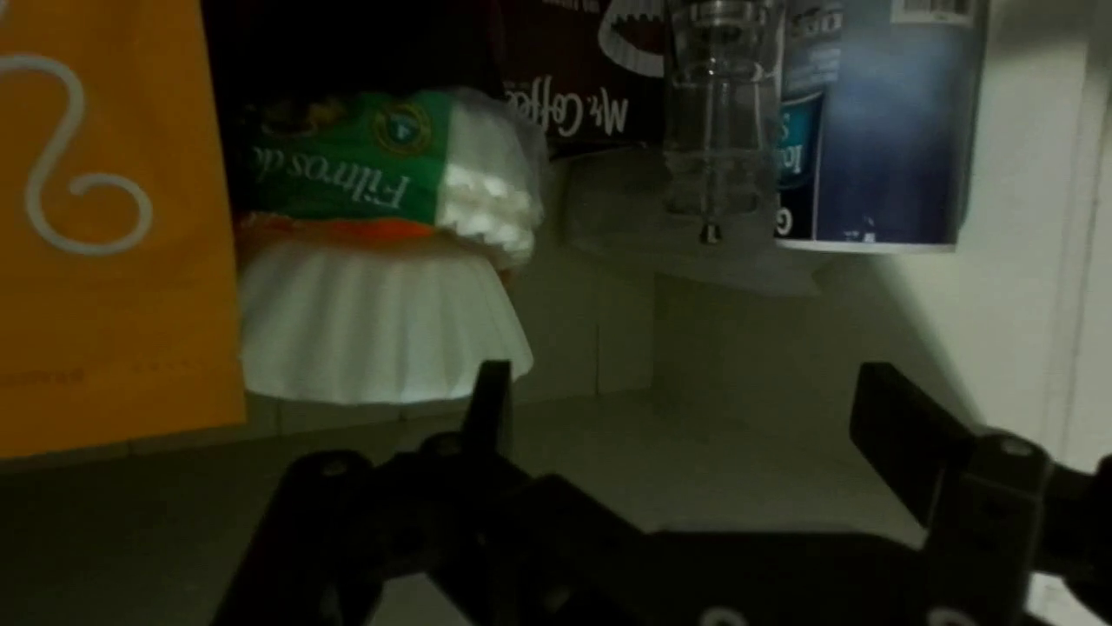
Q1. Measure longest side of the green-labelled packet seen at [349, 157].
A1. About 5.8 cm

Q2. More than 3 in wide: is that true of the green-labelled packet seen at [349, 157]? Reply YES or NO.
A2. NO

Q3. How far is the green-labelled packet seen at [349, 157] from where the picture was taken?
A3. About 19.0 cm

